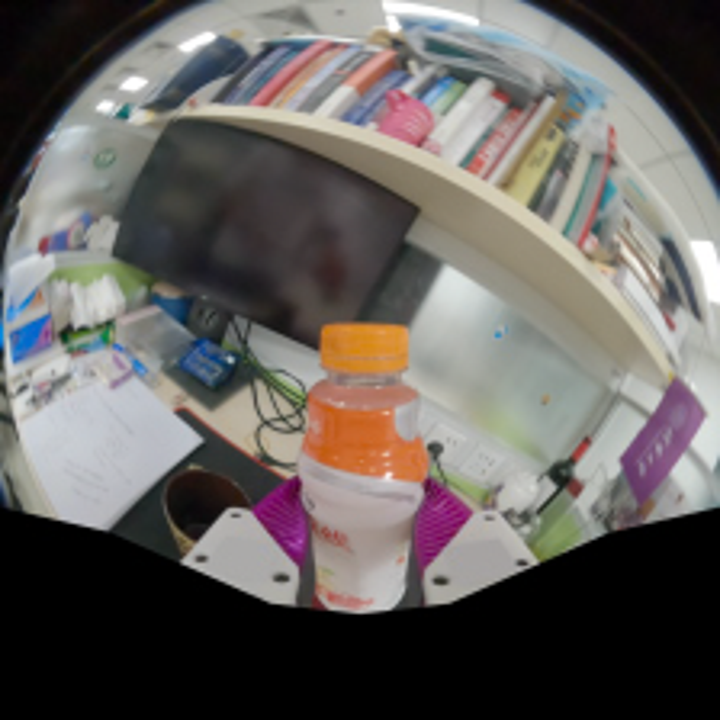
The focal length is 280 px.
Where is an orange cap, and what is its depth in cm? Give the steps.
Pixel: (377, 355)
Edges: (364, 326), (364, 371)
Size in pixels = 371 - 326 = 45 px
True size ≈ 1.6 cm
Distance = focal length × true size / size in pixels = 280 × 1.6 / 45 = 10.0 cm
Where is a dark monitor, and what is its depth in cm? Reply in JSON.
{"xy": [287, 239], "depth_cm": 43.8}
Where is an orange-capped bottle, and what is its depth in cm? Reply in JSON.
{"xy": [364, 464], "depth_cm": 9.3}
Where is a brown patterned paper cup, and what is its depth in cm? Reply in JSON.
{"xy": [197, 499], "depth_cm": 23.3}
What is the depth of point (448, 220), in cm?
41.9
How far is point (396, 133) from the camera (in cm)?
27.2
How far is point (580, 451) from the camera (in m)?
0.471
